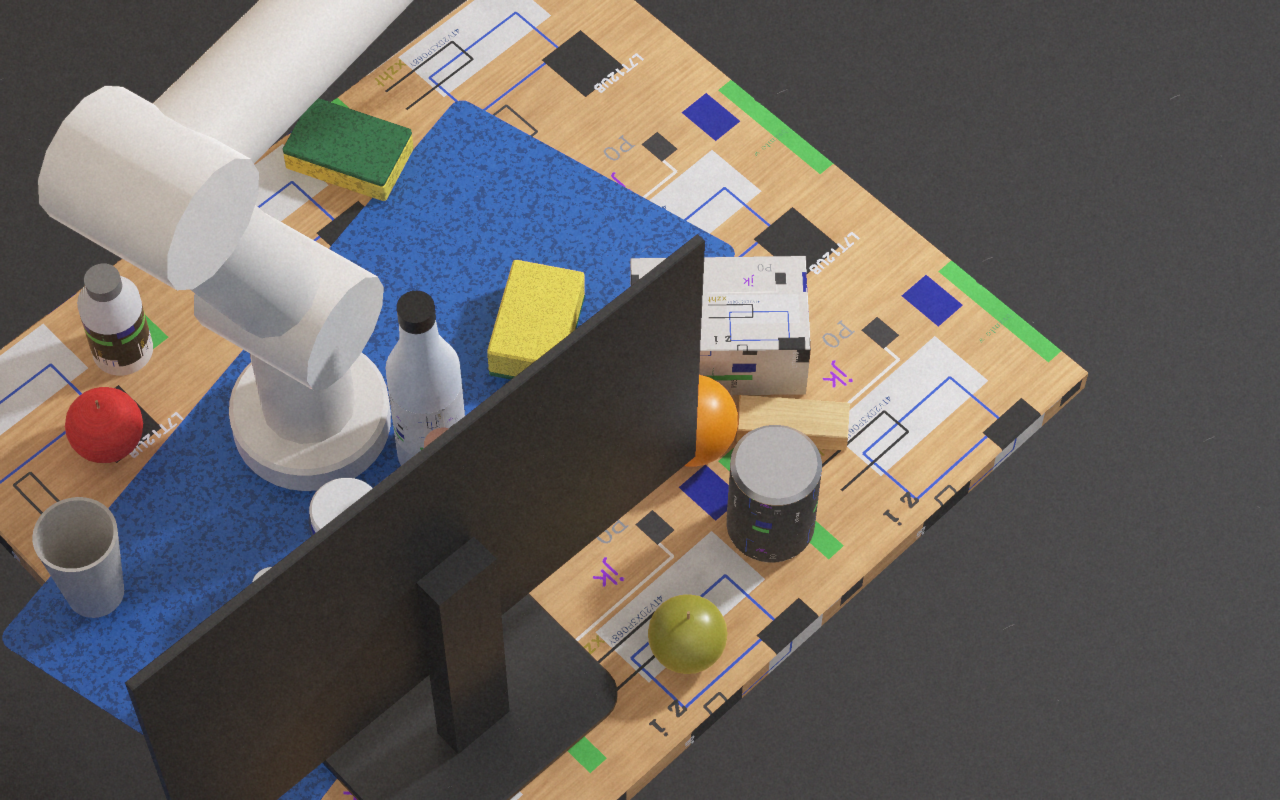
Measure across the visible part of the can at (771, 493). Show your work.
Physical span ≈ 7.2 cm
Endpoints: (728, 490), (818, 497)
Apparent span = √((818 − 728)² + (497 − 490)²) = 90 px
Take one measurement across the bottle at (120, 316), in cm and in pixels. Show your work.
Physical span ≈ 5.1 cm
Endpoints: (84, 327), (143, 310)
Apparent span = √((143 − 84)² + (327 − 310)²) = 61 px
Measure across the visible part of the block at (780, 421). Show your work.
Physical span ≈ 9.4 cm
Endpoints: (738, 418), (848, 426)
Apparent span = √((848 − 738)² + (426 − 418)²) = 110 px
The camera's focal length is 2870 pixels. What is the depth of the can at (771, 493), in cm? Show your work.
Depth = focal length × physical span ÷ apparent span = 2870 × 7.2 ÷ 90 = 229.6 cm
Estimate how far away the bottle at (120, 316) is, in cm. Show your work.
Depth = focal length × physical span ÷ apparent span = 2870 × 5.1 ÷ 61 = 240.0 cm
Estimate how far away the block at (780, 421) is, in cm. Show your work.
Depth = focal length × physical span ÷ apparent span = 2870 × 9.4 ÷ 110 = 245.3 cm
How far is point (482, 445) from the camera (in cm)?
199.1
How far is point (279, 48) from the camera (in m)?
2.022
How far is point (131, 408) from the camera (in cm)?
240.3
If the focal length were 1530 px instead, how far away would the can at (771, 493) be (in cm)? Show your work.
Depth = focal length × physical span ÷ apparent span = 1530 × 7.2 ÷ 90 = 122.4 cm
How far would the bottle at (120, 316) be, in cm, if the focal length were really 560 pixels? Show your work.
Depth = focal length × physical span ÷ apparent span = 560 × 5.1 ÷ 61 = 46.8 cm
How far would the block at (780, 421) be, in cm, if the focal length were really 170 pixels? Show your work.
Depth = focal length × physical span ÷ apparent span = 170 × 9.4 ÷ 110 = 14.5 cm
